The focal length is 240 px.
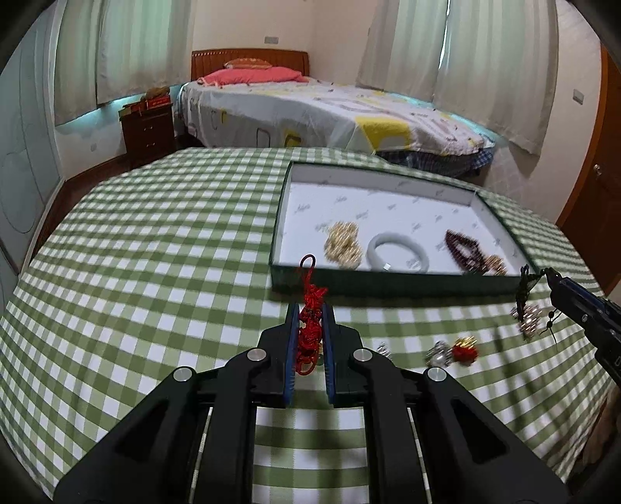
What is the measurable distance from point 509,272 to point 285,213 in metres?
0.310

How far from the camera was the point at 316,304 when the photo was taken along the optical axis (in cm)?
12.1

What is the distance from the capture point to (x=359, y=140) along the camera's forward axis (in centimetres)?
50.2

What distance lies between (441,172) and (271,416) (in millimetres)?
1079

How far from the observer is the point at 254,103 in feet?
2.494

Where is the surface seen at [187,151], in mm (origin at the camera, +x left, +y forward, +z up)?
(302, 495, 244)

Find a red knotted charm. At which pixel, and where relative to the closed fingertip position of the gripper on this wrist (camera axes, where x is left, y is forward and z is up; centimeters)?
(310, 325), offset (0.0, -2.0, -0.1)

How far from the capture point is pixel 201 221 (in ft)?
0.857

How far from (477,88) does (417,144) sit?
1.170 meters

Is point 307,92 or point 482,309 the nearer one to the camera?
point 482,309

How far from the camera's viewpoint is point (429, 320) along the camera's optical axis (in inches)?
7.39

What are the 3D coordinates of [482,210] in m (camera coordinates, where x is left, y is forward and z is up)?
(-0.291, 0.326, 0.068)

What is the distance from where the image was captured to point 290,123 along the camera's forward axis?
0.640 metres

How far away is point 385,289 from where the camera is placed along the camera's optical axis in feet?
0.639

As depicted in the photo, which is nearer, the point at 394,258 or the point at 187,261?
the point at 187,261

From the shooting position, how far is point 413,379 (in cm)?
6.4

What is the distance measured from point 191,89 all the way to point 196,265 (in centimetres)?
189.2

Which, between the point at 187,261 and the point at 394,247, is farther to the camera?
the point at 394,247
